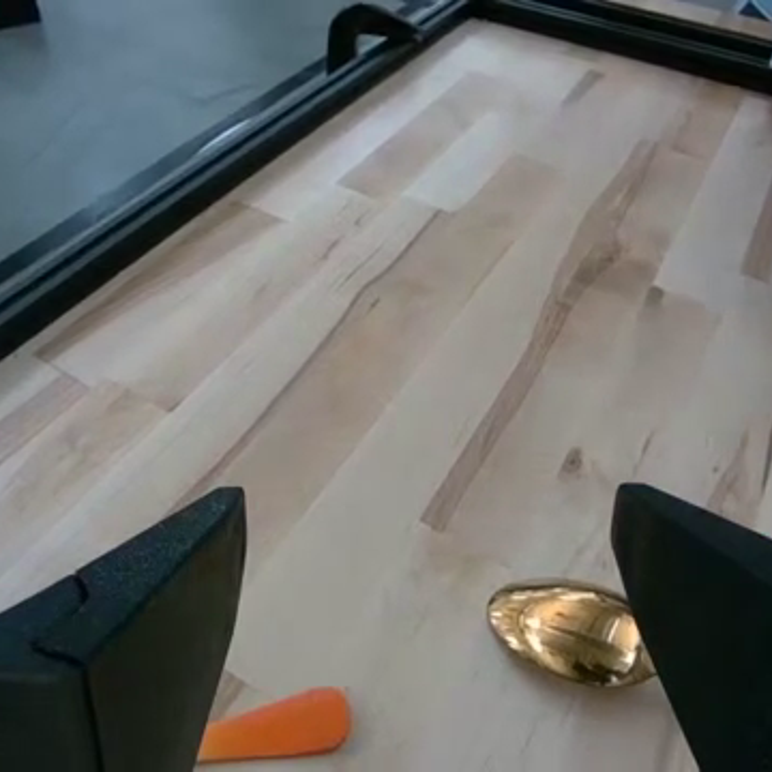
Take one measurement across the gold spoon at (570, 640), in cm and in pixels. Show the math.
True size ≈ 3.7 cm
Edge pixels: (565, 676), (580, 585)
Size in pixels = √((580 - 565)² + (676 - 585)²) = 92 px
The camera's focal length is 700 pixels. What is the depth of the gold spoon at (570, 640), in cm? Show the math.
Depth = focal length · true size / size in pixels = 700 · 3.7 / 92 = 28.2 cm
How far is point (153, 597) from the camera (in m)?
0.072
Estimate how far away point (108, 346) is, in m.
0.374
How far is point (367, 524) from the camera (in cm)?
30.7
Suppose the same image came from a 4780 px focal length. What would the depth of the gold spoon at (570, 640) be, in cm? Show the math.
Depth = focal length · true size / size in pixels = 4780 · 3.7 / 92 = 192.2 cm
